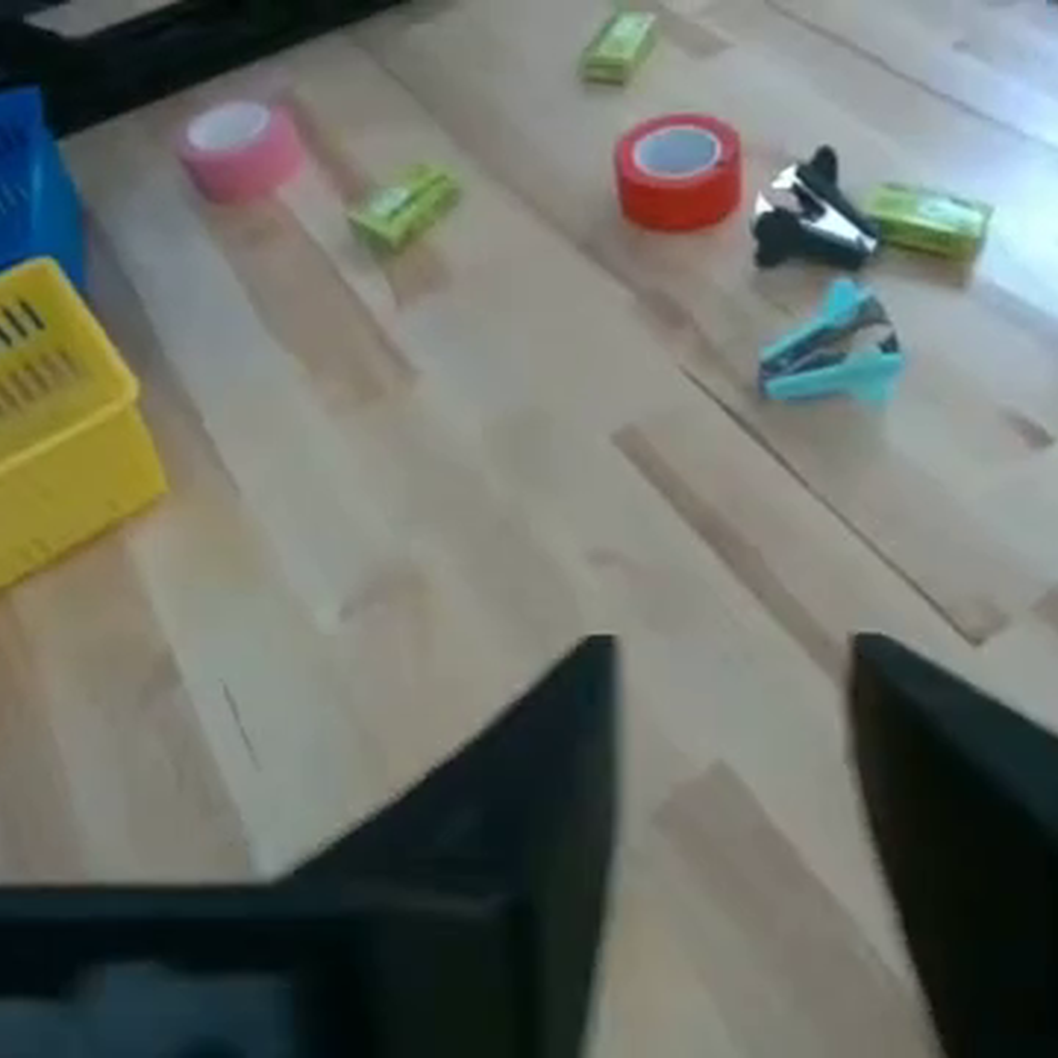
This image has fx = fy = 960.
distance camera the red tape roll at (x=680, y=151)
46.3 cm.
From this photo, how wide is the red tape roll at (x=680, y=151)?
5.6 cm
